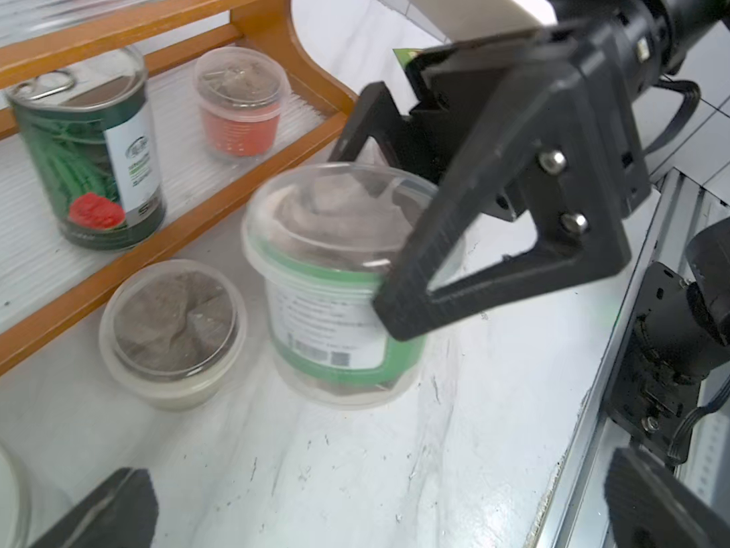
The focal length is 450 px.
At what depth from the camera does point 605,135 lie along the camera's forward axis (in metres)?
0.123

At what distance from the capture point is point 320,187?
6.31 inches

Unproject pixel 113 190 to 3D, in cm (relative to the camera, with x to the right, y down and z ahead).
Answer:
(-16.0, -5.0, 27.8)

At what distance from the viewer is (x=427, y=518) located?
0.309m

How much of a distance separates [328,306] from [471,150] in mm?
60

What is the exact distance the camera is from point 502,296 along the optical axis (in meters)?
0.136

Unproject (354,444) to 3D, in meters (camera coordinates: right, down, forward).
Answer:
(-0.007, 0.106, 0.317)

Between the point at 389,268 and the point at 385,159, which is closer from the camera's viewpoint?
the point at 389,268

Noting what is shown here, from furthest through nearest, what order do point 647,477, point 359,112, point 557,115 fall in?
point 359,112
point 557,115
point 647,477

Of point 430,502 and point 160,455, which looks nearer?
point 160,455

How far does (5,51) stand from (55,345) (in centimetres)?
16.9

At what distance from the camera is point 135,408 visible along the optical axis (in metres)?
0.286

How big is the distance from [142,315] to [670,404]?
1.351 ft

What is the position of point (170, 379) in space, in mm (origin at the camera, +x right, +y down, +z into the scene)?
(-104, 52, 244)

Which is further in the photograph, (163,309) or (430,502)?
(430,502)

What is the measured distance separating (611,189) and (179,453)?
0.270 meters

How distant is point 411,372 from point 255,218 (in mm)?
74

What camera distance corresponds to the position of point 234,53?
1.189ft

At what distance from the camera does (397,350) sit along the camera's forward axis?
0.498ft

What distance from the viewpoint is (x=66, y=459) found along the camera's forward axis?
10.39 inches

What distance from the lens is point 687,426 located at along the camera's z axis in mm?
391

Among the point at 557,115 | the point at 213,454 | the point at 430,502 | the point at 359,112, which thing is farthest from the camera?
the point at 430,502

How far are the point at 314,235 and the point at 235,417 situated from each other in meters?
0.198
